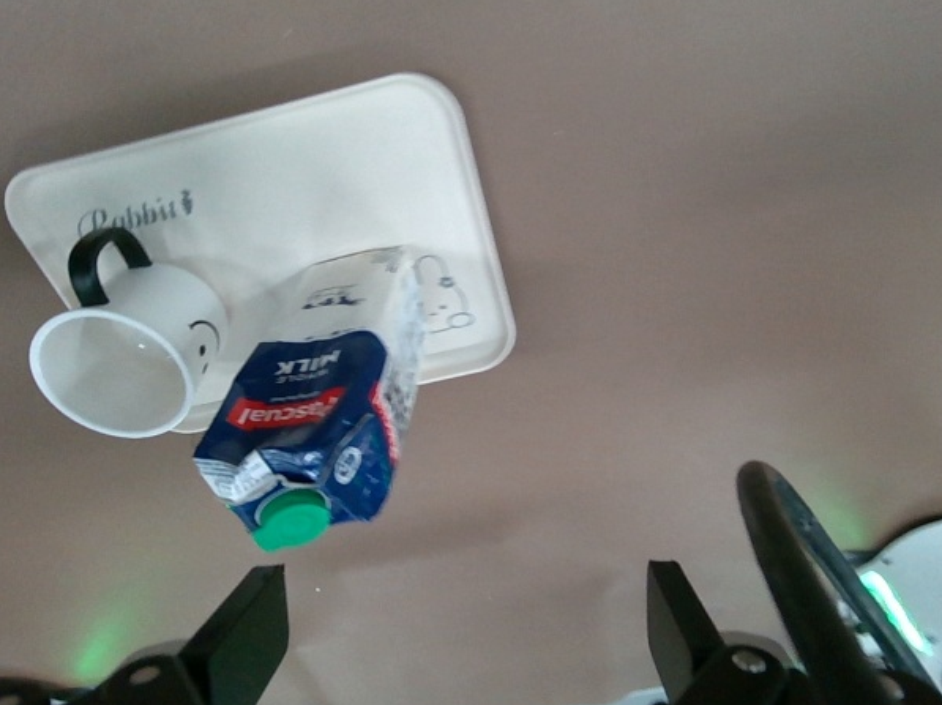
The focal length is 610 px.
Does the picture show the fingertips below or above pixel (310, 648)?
Above.
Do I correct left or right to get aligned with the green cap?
Left.
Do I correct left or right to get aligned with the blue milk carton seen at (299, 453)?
Left.
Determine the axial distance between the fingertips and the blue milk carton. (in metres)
0.076 meters.
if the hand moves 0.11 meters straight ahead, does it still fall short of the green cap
No.
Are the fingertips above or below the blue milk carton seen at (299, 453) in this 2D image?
Below.
